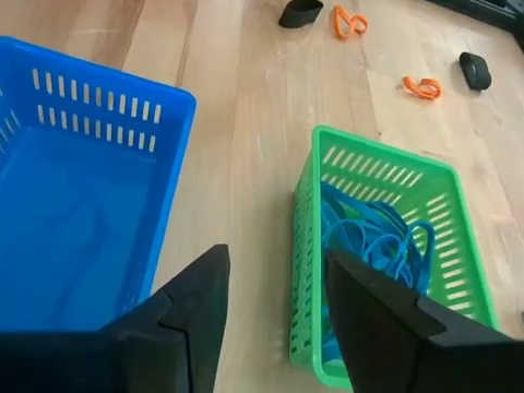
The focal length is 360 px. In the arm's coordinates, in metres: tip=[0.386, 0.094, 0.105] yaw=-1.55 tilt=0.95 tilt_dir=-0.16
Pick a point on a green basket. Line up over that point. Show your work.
Green basket: at (378, 173)
Going straight down, the gripper lands at: (215, 334)
Gap right in the picture: about 0.108 m
Gap up in the picture: about 0.109 m
Picture right, in the arm's axes = (cos(yaw), sin(yaw)) = (cos(-1.55), sin(-1.55)) = (0.021, -1.000)
Picture up, in the arm's axes = (-sin(yaw), cos(yaw)) = (1.000, 0.021)
Move = gap right * picture right + gap up * picture up = 0.108 * (0.021, -1.000) + 0.109 * (1.000, 0.021) = (0.111, -0.106) m
Target = tip + move = (0.386, 0.094) + (0.111, -0.106) = (0.497, -0.012) m
Length of the move = sqrt(0.111^2 + (-0.106)^2) = 0.153 m
Lined up before the move (within 0.02 m)? 0.153 >= 0.02, so no
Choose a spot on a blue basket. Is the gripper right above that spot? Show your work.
Blue basket: at (38, 156)
Going straight down, the gripper lands at: (215, 334)
Gap right in the picture: about -0.117 m
Gap up in the picture: about 0.095 m
Picture right, in the arm's axes = (cos(yaw), sin(yaw)) = (cos(-1.55), sin(-1.55)) = (0.021, -1.000)
Picture up, in the arm's axes = (-sin(yaw), cos(yaw)) = (1.000, 0.021)
Move = gap right * picture right + gap up * picture up = -0.117 * (0.021, -1.000) + 0.095 * (1.000, 0.021) = (0.093, 0.119) m
Target = tip + move = (0.386, 0.094) + (0.093, 0.119) = (0.479, 0.213) m
Length of the move = sqrt(0.093^2 + 0.119^2) = 0.151 m
Lined up (within 0.02 m)? 0.151 >= 0.02, so no
